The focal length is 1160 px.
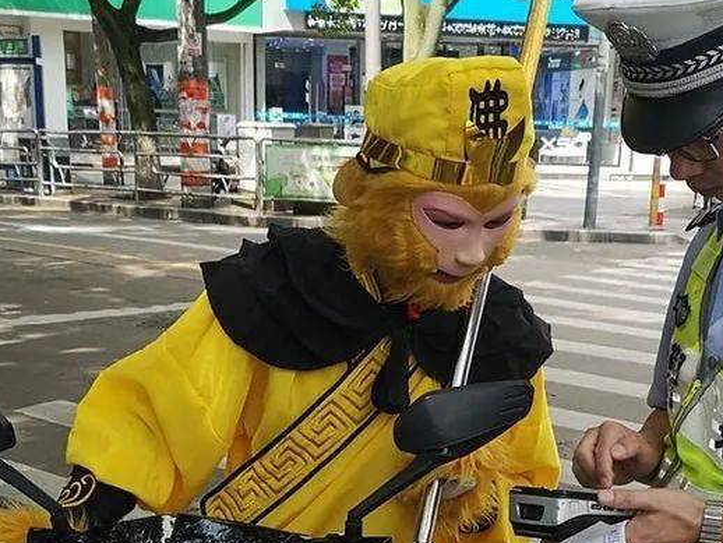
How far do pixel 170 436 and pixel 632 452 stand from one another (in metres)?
0.75

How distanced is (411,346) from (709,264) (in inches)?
19.6

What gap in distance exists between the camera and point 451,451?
4.94ft

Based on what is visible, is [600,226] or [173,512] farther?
[600,226]

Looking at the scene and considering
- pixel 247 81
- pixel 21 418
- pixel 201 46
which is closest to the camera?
pixel 21 418

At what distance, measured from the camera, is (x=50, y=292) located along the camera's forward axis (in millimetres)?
10901

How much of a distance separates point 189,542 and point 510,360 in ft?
2.30

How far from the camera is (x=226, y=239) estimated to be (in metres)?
15.5

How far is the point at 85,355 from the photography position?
823 cm

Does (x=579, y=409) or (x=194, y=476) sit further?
(x=579, y=409)

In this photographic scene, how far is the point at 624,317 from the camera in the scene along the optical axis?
10.3m

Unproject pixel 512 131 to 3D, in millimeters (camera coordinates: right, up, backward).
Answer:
(248, 226, -1928)

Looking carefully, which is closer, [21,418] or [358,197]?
[358,197]

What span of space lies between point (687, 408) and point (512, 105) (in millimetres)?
571

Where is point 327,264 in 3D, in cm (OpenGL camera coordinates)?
(-6, 1, -197)

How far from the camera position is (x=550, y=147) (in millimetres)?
35634

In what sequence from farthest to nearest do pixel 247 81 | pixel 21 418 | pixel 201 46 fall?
pixel 247 81 > pixel 201 46 > pixel 21 418

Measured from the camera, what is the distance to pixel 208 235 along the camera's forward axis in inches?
631

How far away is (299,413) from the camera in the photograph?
1915 millimetres

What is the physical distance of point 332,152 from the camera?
1729 centimetres

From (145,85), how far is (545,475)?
19.3 meters

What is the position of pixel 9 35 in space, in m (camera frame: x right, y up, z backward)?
(-8.18, 5.44, -27.87)

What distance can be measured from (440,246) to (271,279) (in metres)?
0.28
